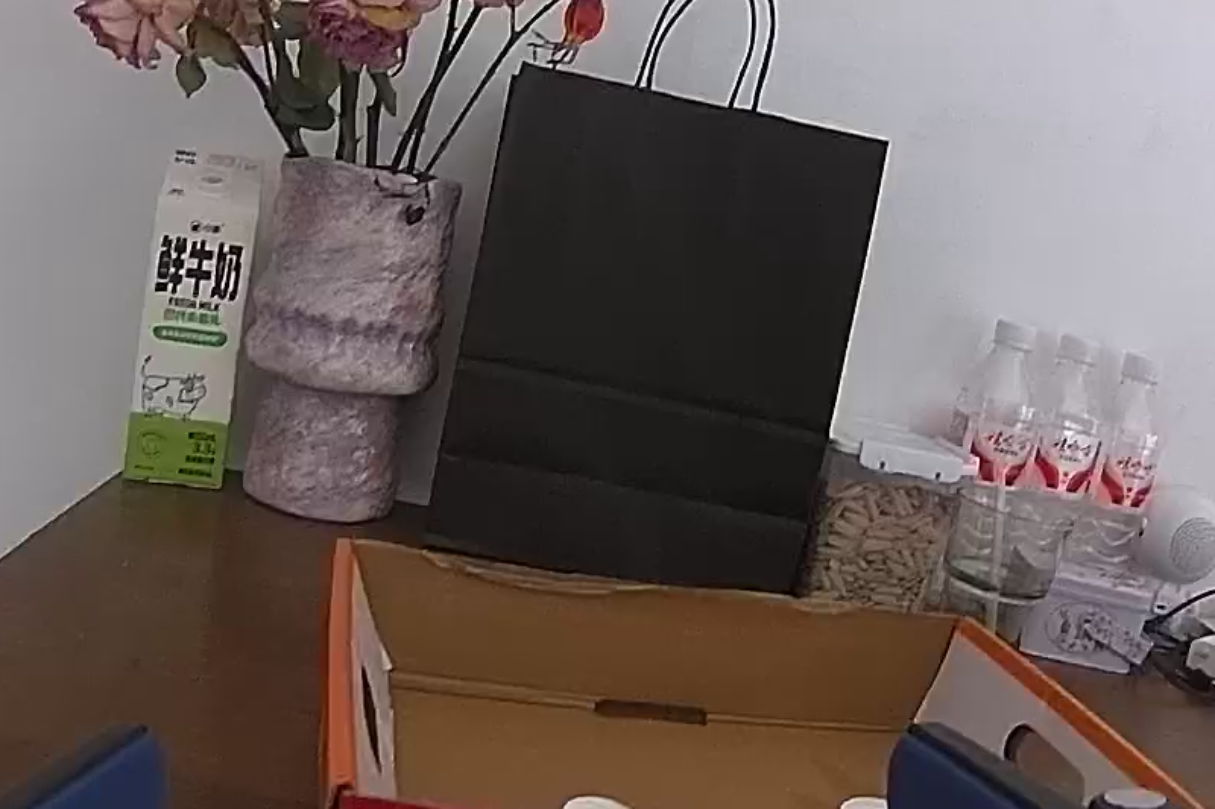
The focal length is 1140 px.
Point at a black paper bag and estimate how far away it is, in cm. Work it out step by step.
Position in the image: (669, 255)
Edge pixels: (470, 301), (839, 375)
Size in pixels = √((839 - 470)² + (375 - 301)²) = 376 px
True size ≈ 24.9 cm
Depth = focal length × true size / size in pixels = 1140 × 24.9 / 376 = 75.5 cm
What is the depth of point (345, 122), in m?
0.70
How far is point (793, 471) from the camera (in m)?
0.75
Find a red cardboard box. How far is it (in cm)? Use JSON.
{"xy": [491, 694], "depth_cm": 54.3}
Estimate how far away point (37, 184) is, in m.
0.83
